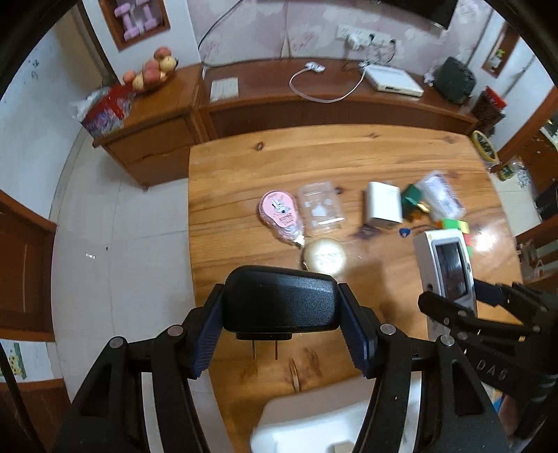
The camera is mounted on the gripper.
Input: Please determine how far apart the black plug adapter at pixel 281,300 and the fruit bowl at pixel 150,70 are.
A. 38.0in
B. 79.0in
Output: A
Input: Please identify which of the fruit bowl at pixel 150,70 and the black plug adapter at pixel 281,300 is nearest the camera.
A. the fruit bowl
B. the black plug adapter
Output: B
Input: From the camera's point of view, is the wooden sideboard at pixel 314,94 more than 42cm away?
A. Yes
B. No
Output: A
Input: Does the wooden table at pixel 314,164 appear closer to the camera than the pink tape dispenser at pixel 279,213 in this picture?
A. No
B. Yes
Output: A
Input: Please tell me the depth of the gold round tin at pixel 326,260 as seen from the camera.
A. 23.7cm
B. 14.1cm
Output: A
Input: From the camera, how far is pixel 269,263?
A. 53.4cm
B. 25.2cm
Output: B
